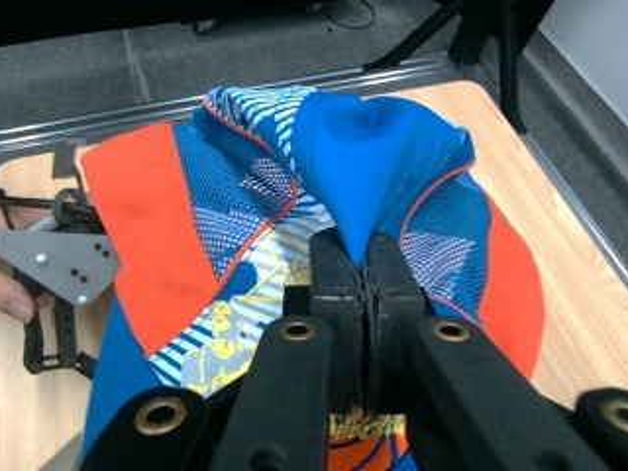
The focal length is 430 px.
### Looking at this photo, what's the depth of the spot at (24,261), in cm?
Roughly 25.4 centimeters.

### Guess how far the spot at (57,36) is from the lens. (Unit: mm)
Roughly 1333 millimeters.

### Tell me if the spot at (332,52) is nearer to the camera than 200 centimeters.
Yes.

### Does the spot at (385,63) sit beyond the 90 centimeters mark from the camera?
Yes.

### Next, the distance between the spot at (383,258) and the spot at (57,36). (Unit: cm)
Roughly 161.7 centimeters.

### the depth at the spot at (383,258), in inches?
Roughly 3.7 inches.

